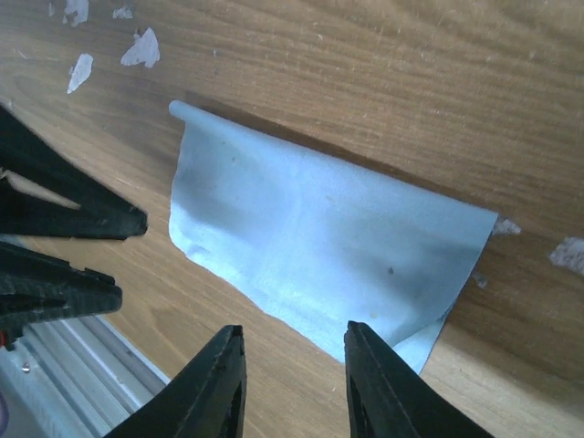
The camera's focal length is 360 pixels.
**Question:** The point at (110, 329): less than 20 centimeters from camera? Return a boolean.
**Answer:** false

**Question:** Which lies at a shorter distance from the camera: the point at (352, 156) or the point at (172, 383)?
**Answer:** the point at (172, 383)

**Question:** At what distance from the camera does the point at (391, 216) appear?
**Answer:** 11.6 centimeters

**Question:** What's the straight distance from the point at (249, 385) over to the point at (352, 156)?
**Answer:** 11.5 centimeters

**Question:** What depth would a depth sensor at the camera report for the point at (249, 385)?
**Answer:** 16.5 centimeters

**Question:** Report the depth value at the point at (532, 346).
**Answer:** 9.8 centimeters

